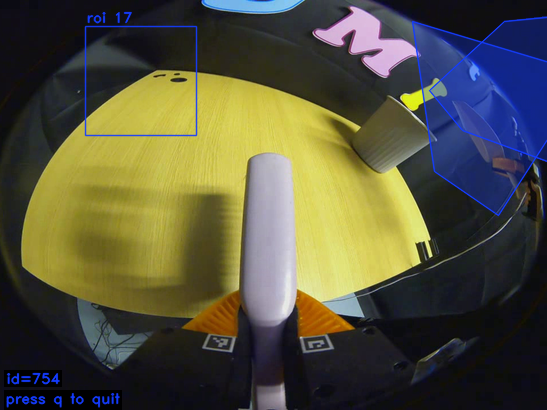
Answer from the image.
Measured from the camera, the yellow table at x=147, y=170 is 22.0 centimetres away.
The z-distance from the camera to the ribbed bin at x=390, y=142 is 44.3 centimetres.
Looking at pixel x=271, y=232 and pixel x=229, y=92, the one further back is pixel x=229, y=92.
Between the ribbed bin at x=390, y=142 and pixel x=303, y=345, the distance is 59.1 centimetres.
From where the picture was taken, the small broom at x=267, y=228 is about 11.6 centimetres away.
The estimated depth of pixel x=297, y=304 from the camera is 10.8 centimetres.
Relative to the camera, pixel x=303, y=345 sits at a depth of 5.9 centimetres.
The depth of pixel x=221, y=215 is 23.9 centimetres.
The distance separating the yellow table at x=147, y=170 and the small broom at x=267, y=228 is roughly 22.5 centimetres.
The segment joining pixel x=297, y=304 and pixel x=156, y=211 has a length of 20.2 centimetres.
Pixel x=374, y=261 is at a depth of 32.7 centimetres.
